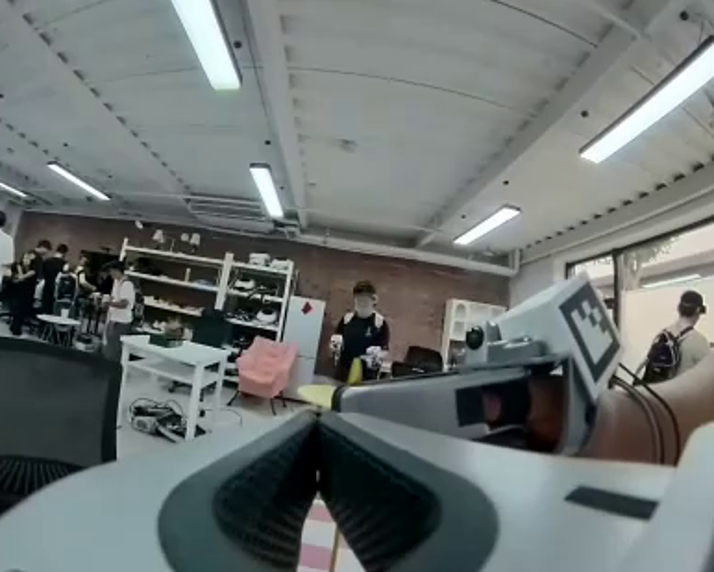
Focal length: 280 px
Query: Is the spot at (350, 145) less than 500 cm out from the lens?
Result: Yes.
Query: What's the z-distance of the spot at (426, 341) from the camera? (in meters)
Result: 4.514 m.
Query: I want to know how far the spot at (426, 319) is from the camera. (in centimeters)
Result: 456.8 cm.
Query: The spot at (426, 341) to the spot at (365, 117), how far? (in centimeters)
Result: 345.5 cm.
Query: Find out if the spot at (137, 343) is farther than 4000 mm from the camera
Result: No.
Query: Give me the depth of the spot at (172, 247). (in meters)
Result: 3.870 m.
